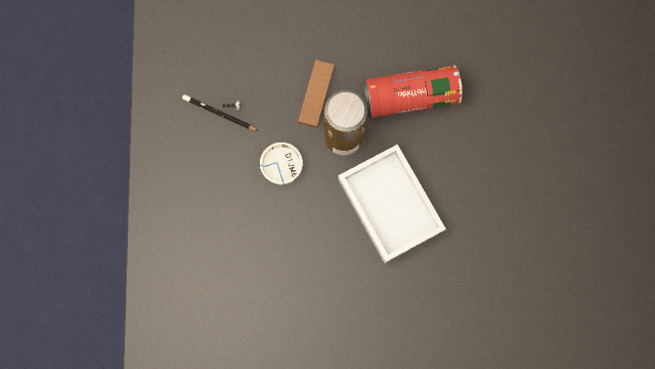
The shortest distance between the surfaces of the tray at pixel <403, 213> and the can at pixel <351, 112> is 0.9 in.
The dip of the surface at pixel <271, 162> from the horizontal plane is 0 deg.
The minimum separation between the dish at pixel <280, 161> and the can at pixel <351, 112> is 1.5 in.
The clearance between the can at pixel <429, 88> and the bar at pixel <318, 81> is 1.8 in.
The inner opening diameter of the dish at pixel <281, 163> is 2.1 in.
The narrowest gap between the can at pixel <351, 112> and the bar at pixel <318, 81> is 0.5 in.
